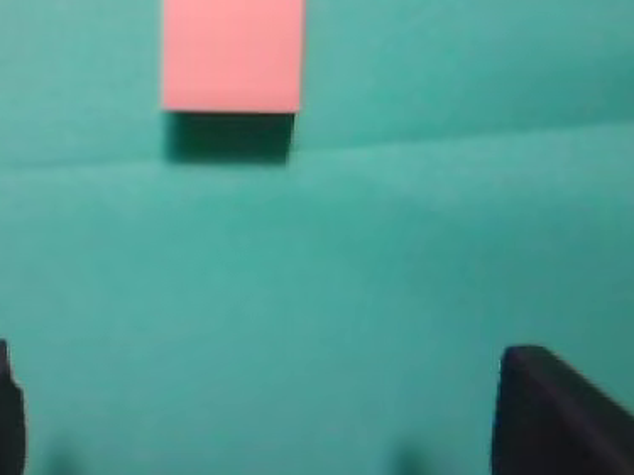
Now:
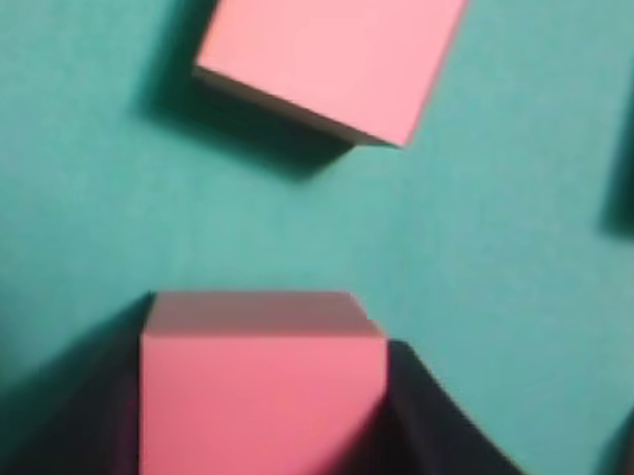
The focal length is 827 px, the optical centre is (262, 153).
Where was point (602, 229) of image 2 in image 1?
out of view
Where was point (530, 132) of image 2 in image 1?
out of view
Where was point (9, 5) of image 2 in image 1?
out of view
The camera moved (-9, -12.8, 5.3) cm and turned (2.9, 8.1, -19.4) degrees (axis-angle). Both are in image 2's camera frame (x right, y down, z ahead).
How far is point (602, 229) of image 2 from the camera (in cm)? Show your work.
Match in image 1: out of view, so can't triangulate
Estimated depth: about 14.3 cm
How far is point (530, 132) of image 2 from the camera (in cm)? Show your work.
Match in image 1: out of view, so can't triangulate
Estimated depth: about 14.3 cm
